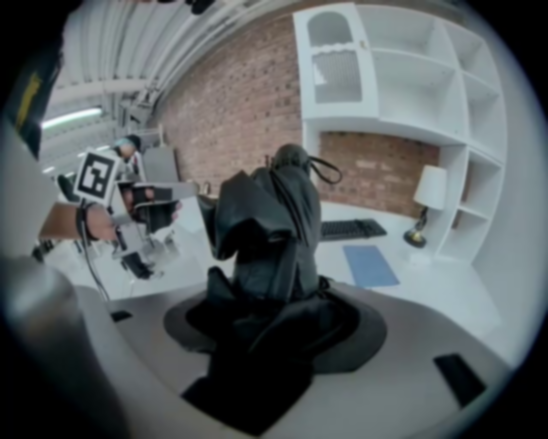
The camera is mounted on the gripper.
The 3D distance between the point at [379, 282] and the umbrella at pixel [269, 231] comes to 44 cm.
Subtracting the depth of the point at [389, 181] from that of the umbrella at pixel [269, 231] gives -52 cm.
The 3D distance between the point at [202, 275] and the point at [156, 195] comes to 143 cm.
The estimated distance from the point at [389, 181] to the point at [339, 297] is 87 cm.
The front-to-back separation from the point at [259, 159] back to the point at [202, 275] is 25 cm.
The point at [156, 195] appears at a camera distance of 15 cm.
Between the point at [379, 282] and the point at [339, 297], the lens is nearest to the point at [339, 297].
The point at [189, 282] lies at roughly 115 cm from the camera.
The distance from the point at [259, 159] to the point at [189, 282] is 141 cm.
